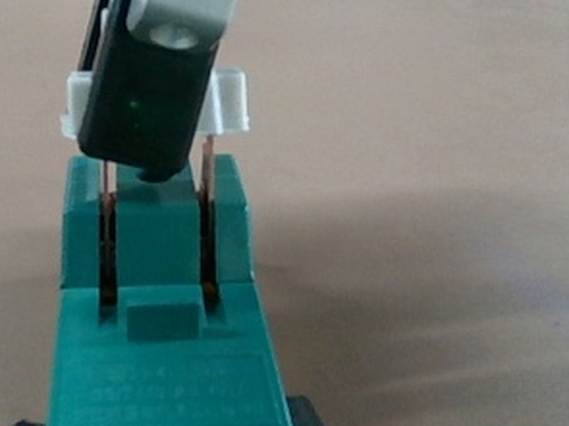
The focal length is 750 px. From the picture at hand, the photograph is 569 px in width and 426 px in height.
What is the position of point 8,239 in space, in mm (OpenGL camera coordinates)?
(-85, -8, -224)

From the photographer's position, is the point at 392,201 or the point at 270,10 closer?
the point at 392,201

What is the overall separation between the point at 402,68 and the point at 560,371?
0.22 m

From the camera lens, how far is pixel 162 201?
0.15 meters

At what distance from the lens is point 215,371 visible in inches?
5.32

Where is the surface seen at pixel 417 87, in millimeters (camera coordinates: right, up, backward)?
(62, 60, -359)

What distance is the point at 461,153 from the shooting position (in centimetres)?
29.8

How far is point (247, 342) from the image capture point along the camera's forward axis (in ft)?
0.47

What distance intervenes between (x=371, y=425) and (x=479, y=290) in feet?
0.21

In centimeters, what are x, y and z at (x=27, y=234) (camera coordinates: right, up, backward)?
(-8.0, -0.7, -22.7)

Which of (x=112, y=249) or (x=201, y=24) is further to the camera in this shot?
(x=112, y=249)

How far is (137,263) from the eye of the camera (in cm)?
15.1

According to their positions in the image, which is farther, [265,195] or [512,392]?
[265,195]

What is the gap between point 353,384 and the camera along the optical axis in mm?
183

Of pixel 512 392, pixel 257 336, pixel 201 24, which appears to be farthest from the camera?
pixel 512 392

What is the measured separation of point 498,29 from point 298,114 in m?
0.19

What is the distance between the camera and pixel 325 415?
17.4 cm

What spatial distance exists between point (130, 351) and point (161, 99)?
4.7cm

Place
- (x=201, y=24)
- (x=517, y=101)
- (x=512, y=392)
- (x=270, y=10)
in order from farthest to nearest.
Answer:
(x=270, y=10) > (x=517, y=101) > (x=512, y=392) > (x=201, y=24)

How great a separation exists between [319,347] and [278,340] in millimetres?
10

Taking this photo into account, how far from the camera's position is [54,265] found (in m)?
0.21

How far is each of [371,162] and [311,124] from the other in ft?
0.13

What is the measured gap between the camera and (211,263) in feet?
0.51
